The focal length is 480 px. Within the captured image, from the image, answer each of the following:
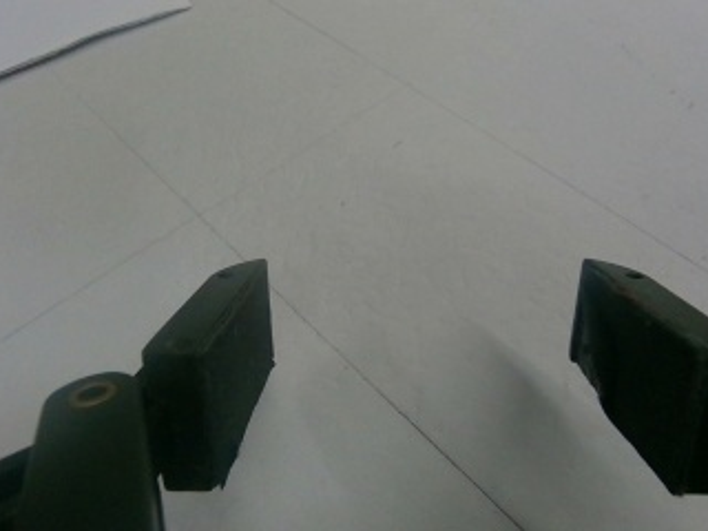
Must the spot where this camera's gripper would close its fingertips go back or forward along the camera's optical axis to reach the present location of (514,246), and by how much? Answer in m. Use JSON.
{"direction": "forward", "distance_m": 0.029}

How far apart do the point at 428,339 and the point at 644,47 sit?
17.2 cm

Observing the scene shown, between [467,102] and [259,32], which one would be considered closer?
[467,102]

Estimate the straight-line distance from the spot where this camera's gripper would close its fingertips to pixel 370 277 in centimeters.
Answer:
2.5

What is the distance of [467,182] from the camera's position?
15.5 centimetres

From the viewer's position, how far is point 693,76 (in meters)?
0.189

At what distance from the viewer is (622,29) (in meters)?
0.206

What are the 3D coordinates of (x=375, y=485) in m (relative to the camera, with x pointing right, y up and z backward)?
(0.005, -0.048, -0.105)

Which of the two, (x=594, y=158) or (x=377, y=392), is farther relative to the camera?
(x=594, y=158)

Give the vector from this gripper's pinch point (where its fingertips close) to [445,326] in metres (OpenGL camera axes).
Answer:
(0.010, -0.010, -0.015)

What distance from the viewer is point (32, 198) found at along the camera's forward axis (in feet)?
0.493

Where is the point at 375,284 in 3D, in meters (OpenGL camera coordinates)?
(0.006, -0.005, -0.134)

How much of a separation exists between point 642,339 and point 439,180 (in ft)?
0.304

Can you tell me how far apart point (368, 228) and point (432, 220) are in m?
0.020

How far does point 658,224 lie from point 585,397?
6.7 cm

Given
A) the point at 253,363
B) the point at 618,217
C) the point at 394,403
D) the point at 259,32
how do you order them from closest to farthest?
the point at 253,363 < the point at 394,403 < the point at 618,217 < the point at 259,32

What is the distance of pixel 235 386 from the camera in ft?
0.258

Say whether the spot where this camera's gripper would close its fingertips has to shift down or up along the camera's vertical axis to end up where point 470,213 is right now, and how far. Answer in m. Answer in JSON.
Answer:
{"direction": "up", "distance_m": 0.023}

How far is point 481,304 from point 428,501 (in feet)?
0.171

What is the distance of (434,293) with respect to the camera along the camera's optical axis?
0.132 meters

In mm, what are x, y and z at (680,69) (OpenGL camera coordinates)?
(136, 81, -191)

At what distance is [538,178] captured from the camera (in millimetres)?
157

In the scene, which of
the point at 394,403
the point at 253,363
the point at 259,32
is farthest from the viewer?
the point at 259,32

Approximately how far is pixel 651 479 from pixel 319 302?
90mm

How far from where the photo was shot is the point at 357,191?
0.500ft

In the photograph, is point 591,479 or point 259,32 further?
point 259,32

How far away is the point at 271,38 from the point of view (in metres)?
0.198
